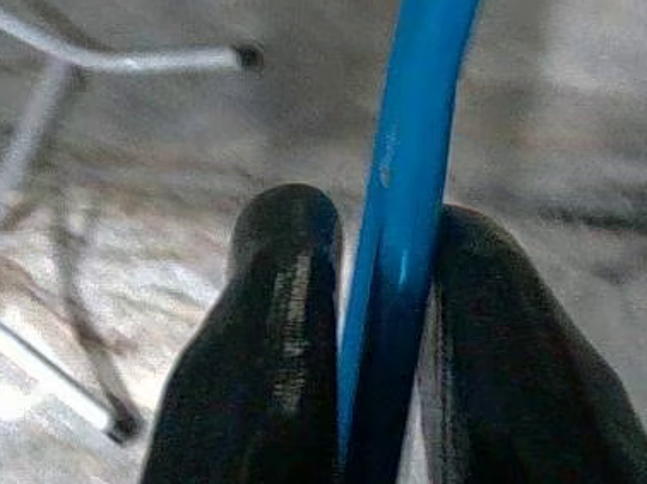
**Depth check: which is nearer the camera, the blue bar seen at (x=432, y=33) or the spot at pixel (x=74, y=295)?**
blue bar seen at (x=432, y=33)

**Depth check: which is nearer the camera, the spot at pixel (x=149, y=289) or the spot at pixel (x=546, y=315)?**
spot at pixel (x=546, y=315)

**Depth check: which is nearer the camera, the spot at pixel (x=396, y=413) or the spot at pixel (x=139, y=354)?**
spot at pixel (x=396, y=413)

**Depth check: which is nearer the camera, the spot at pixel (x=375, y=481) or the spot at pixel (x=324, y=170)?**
spot at pixel (x=375, y=481)

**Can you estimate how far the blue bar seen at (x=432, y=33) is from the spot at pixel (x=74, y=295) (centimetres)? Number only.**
84.3

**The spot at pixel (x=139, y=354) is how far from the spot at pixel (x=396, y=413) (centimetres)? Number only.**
76.8

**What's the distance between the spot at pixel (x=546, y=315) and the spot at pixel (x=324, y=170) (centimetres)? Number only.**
75.4

